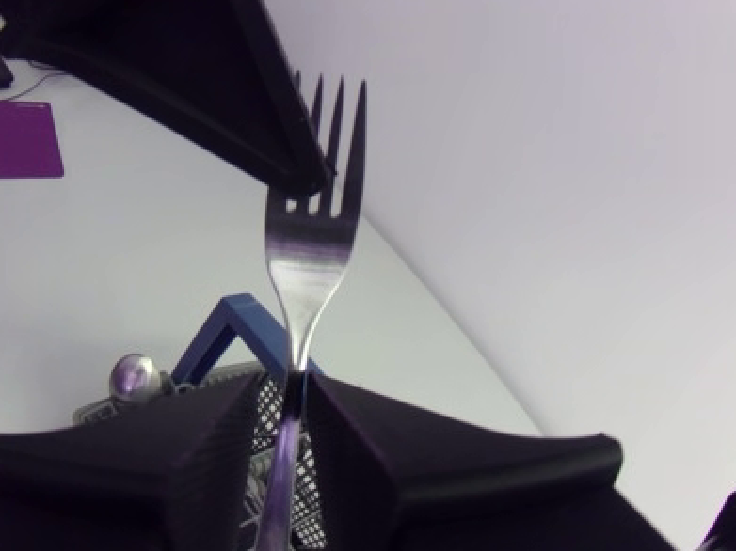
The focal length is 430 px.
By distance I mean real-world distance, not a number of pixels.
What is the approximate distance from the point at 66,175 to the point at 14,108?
229 mm

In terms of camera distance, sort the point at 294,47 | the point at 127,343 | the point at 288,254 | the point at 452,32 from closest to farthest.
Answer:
the point at 288,254 < the point at 127,343 < the point at 452,32 < the point at 294,47

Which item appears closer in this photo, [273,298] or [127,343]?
[127,343]

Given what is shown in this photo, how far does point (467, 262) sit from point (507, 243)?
0.081 m

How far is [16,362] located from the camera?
26.8 cm

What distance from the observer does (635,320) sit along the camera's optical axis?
565mm

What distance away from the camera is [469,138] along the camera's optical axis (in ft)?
2.329

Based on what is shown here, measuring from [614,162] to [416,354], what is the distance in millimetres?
421

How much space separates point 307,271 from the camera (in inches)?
4.53

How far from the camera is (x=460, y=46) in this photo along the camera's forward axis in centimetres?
68.8

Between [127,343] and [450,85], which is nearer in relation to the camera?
[127,343]

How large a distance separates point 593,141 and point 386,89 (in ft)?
1.375

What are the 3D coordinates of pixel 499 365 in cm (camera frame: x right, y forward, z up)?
(23.5, 71.7, -15.6)

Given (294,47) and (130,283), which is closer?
(130,283)

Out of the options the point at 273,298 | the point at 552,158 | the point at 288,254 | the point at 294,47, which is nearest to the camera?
the point at 288,254

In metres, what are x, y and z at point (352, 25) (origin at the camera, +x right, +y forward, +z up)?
(-0.012, 0.830, 0.549)

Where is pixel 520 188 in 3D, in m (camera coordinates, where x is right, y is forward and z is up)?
(0.255, 0.666, 0.139)

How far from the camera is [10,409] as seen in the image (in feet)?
0.786

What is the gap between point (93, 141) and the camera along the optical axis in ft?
1.803

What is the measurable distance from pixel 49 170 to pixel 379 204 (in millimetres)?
597

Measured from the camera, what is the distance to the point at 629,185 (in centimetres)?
55.0

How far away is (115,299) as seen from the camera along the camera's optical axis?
1.262 feet

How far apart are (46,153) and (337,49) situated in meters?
0.652
